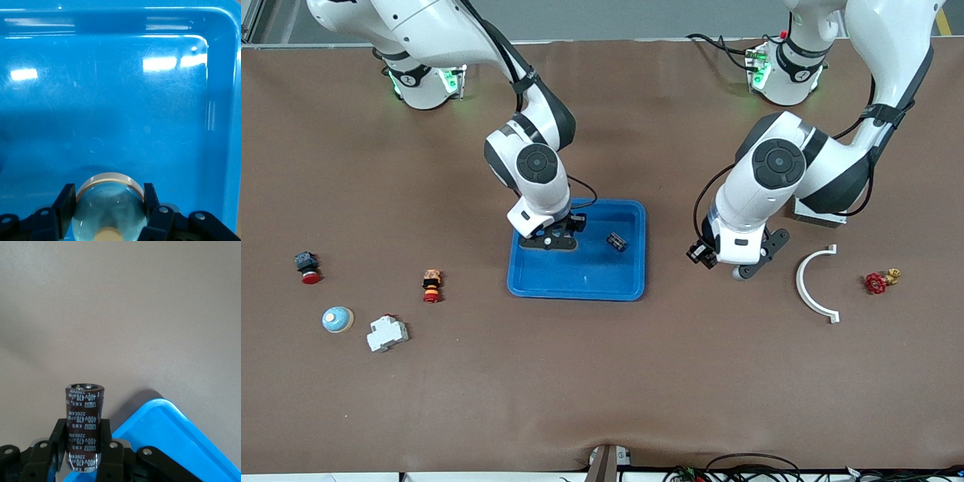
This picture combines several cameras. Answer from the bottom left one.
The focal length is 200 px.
Does the electrolytic capacitor near column 84, row 426 surpass 1 centimetre in width? Yes or no?
=> Yes.
how long the electrolytic capacitor near column 84, row 426 is? Measure in cm.
=> Tip to tip, the electrolytic capacitor near column 84, row 426 measures about 6.6 centimetres.
depth from camera for the electrolytic capacitor near column 84, row 426
Measure in cm.
=> The camera sees the electrolytic capacitor near column 84, row 426 at a depth of 14.3 centimetres.
